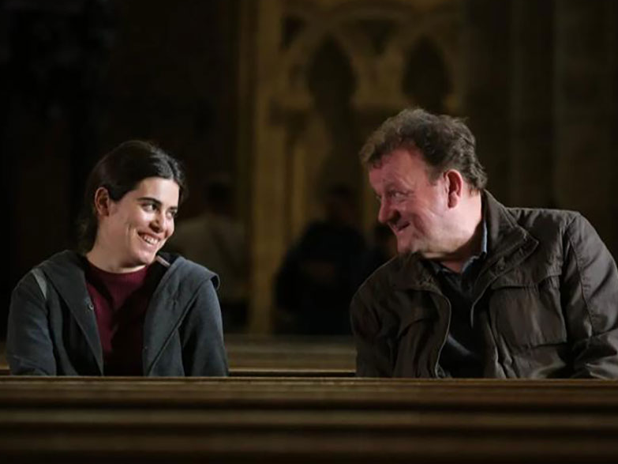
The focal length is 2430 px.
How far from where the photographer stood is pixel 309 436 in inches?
124

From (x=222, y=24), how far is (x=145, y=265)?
24.9 meters

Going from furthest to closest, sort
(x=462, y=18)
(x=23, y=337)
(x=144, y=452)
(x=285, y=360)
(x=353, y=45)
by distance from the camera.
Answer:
(x=353, y=45) → (x=462, y=18) → (x=285, y=360) → (x=23, y=337) → (x=144, y=452)

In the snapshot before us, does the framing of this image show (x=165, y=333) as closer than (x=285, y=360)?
Yes

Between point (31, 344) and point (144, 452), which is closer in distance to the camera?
point (144, 452)

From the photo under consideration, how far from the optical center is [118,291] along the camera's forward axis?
585 cm

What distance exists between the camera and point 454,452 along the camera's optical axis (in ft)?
9.88

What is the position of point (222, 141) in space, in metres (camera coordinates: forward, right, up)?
(30.01, -1.07, 1.12)

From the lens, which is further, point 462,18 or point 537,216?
point 462,18

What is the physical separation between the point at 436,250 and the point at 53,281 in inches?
36.0

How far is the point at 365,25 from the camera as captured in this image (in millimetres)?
31114

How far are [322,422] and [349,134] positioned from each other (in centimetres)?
2869

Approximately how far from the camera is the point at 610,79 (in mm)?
17794

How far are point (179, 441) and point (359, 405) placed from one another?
0.45 metres

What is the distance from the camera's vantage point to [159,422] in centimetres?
323

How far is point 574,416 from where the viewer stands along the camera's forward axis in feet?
11.1

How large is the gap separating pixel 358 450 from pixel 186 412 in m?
0.47

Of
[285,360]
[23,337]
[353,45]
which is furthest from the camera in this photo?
[353,45]

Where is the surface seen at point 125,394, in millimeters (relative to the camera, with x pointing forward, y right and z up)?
(3578, -271, -239)

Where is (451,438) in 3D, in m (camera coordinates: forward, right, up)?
(3.16, 0.19, -0.27)

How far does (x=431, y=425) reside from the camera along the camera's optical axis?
10.6ft

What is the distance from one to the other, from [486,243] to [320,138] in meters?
26.1

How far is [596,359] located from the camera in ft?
18.4
